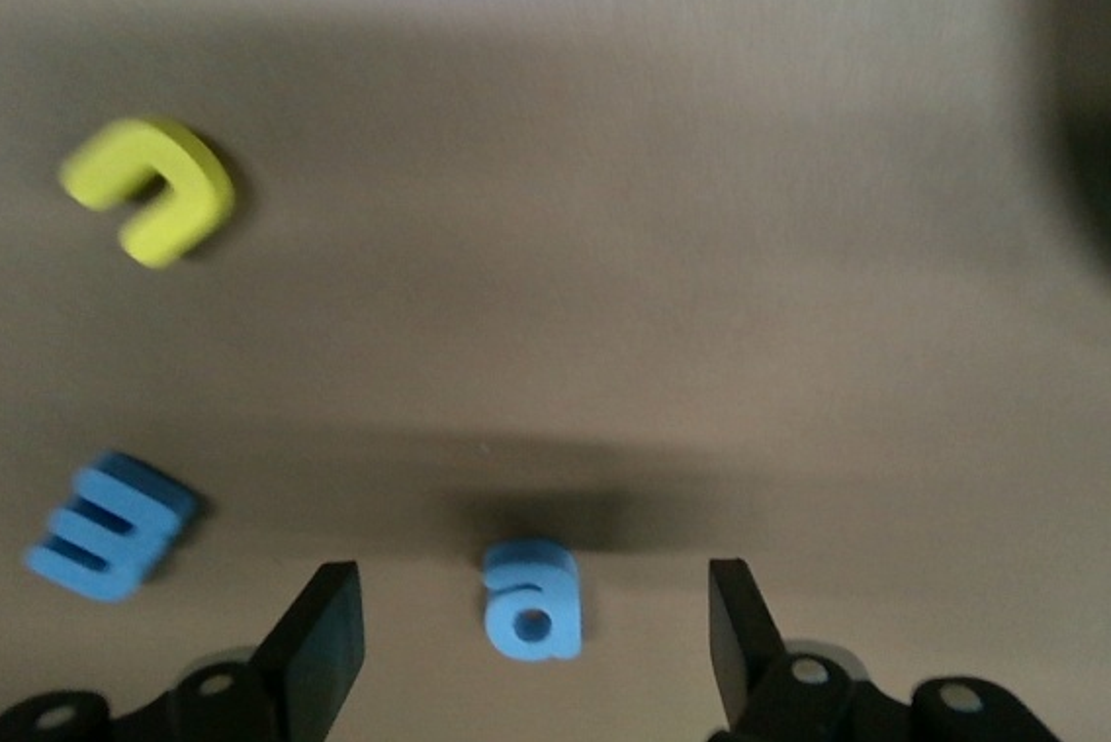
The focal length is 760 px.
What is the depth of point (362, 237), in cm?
15.4
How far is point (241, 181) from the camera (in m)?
0.150
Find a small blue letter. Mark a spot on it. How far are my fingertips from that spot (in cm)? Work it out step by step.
Where the fingertips would meet: at (535, 584), depth ~ 16.4 cm
Small blue letter: at (533, 598), depth ~ 18.5 cm
Ahead = object depth - fingertip depth = 18.5 - 16.4 = 2.1 cm
Right of the fingertips ~ -0.2 cm
Down from the fingertips ~ 1.1 cm
Total distance = sqrt(ahead**2 + right**2 + down**2) = sqrt(2.1**2 + (-0.2)**2 + 1.1**2) = 2.4 cm
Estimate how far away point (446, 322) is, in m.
0.162
